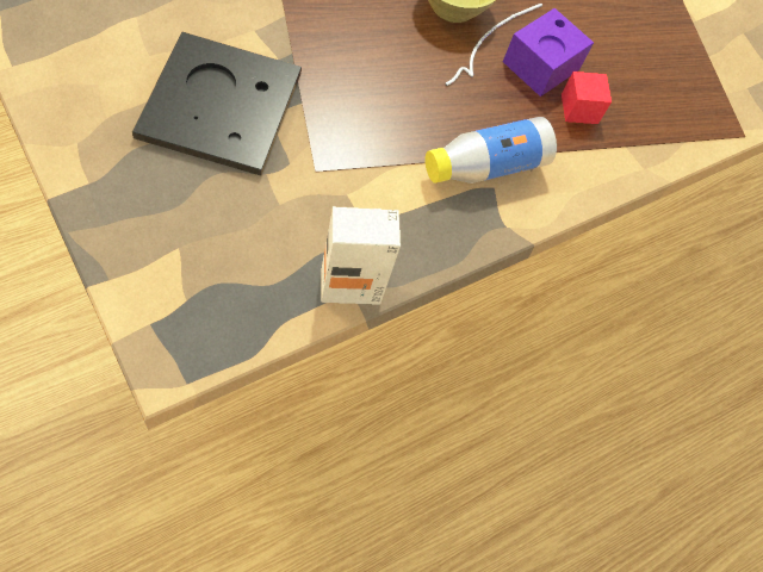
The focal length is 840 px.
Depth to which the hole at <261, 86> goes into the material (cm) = 0.8
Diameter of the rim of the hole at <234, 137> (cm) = 1.2
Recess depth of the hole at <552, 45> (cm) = 0.4
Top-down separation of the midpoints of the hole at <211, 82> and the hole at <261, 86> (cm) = 4.7
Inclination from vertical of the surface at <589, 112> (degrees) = 0
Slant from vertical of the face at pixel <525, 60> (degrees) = 0
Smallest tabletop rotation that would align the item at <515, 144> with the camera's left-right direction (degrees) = 21
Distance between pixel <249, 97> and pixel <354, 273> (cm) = 22.8
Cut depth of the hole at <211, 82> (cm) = 0.6
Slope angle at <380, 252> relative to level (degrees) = 90
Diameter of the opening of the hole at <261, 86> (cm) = 1.3
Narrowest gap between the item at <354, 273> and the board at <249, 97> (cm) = 10.8
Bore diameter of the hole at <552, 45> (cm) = 2.8
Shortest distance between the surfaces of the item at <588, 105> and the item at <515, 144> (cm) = 4.9
